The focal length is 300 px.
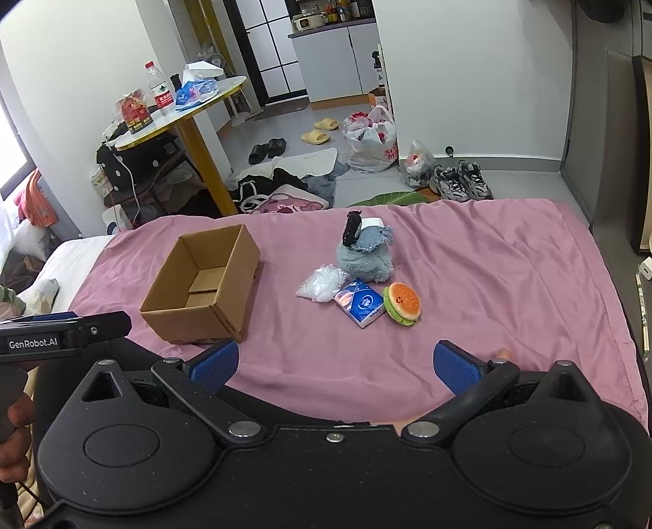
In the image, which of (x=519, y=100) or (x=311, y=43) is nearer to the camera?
(x=519, y=100)

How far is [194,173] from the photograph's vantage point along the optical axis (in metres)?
1.624

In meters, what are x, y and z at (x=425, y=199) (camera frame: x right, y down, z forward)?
(0.402, -0.304, 1.291)

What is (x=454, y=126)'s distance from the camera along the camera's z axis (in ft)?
4.145

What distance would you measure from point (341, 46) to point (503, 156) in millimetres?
1603

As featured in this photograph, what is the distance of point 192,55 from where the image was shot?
87.53 inches

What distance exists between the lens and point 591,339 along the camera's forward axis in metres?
0.293

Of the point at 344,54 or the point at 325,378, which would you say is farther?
the point at 344,54

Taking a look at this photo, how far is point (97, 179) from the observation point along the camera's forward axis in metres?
1.221

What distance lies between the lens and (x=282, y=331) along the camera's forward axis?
17.83 inches

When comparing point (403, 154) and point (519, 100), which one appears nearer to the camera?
point (519, 100)

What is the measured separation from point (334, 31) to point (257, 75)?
1.162 m

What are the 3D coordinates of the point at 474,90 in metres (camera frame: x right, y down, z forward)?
(0.628, -0.804, 1.097)

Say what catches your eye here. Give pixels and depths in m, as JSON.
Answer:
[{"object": "blue printed tissue pack", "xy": [360, 303], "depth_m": 0.433}, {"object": "grey-blue fuzzy plush", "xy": [364, 260], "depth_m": 0.443}, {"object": "round orange-and-green burger plush", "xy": [403, 303], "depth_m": 0.398}]

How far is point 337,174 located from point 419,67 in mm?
728

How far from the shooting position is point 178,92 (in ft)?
2.525

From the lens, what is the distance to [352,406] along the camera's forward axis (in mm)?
346

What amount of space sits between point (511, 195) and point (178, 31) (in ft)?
10.330
